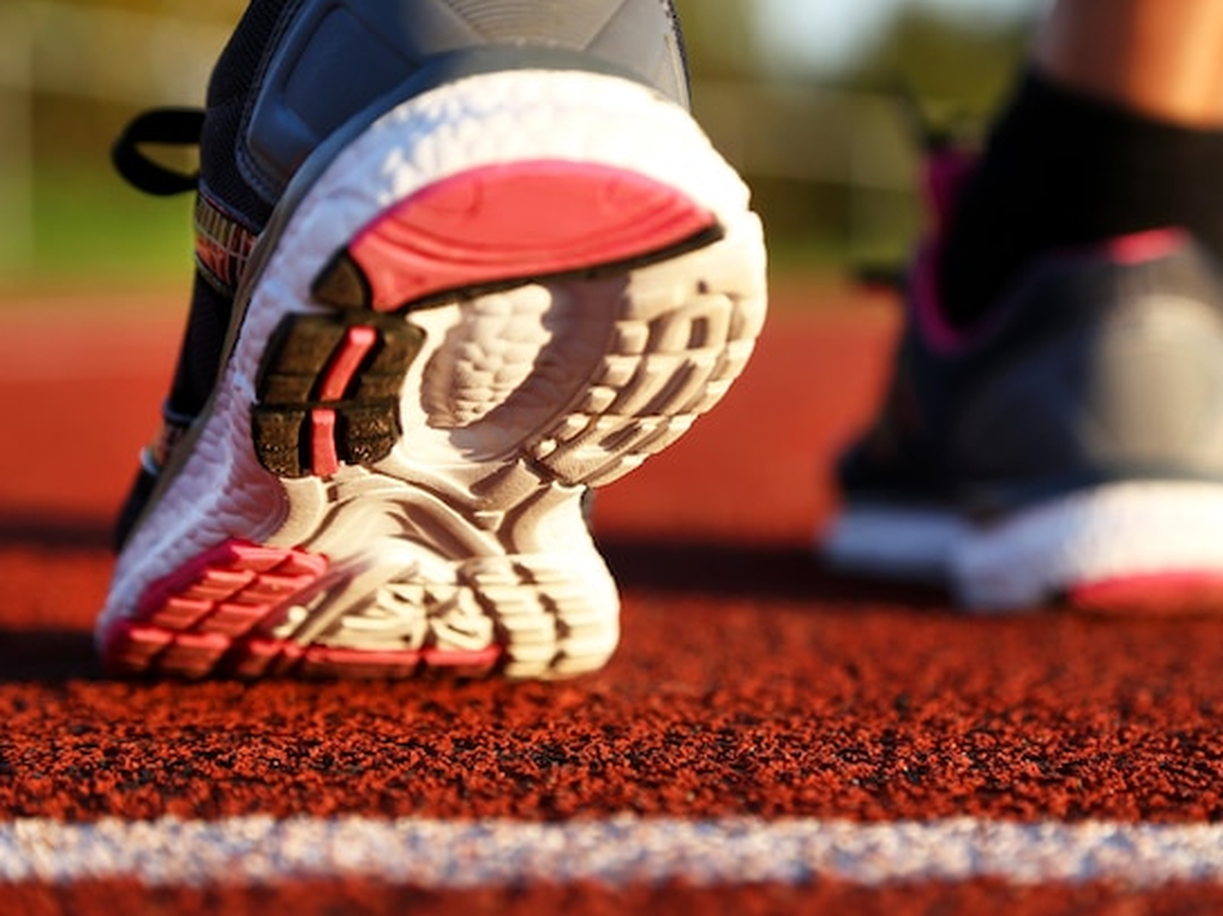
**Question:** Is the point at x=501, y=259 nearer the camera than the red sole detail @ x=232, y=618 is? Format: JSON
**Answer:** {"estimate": true}

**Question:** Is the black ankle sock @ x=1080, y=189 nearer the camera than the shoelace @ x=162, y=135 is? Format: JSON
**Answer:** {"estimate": false}

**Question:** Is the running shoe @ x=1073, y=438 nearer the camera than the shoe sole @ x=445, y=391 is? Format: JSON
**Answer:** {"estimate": false}

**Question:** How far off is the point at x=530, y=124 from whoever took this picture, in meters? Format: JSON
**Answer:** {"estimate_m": 0.513}

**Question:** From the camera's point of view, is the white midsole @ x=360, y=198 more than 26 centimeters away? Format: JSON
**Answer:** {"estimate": true}

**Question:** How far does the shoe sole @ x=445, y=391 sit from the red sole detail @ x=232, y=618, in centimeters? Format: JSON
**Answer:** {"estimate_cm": 9.3}

